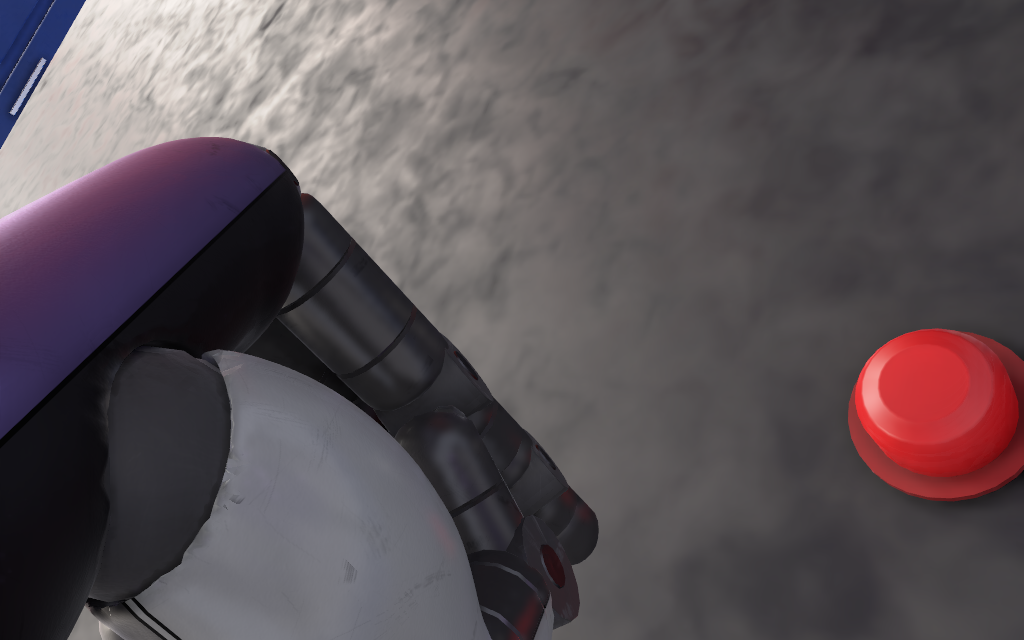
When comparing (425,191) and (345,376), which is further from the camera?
(425,191)

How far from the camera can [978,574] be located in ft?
0.964

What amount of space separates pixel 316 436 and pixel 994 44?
38.1 cm

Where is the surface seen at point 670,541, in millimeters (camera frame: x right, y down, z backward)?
(70, 97, -367)

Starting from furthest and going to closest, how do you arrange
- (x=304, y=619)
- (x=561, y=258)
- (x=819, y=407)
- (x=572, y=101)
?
(x=572, y=101) > (x=561, y=258) > (x=819, y=407) > (x=304, y=619)

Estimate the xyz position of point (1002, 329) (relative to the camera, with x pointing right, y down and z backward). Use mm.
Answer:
(191, 4, -324)

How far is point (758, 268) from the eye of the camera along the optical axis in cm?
40.1

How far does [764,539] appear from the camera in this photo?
34.3 cm

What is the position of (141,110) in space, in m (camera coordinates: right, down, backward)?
(-0.447, -0.253, -1.005)

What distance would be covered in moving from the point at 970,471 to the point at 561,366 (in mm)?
203

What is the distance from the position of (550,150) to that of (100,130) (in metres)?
0.776

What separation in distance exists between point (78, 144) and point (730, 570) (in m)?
1.047

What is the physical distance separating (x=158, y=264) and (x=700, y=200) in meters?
0.345

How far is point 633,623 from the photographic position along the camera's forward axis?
1.182 ft

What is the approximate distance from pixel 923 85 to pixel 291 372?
36.2cm

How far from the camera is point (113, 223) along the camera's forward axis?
0.457 feet

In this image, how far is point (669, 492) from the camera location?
37.7 cm

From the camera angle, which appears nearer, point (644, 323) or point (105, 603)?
point (105, 603)

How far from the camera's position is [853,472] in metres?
0.334

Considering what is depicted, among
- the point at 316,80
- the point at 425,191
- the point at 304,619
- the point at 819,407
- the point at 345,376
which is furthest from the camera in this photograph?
the point at 316,80

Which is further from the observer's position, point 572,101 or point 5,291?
point 572,101

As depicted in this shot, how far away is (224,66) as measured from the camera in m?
0.911

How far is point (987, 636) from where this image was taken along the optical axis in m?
0.284
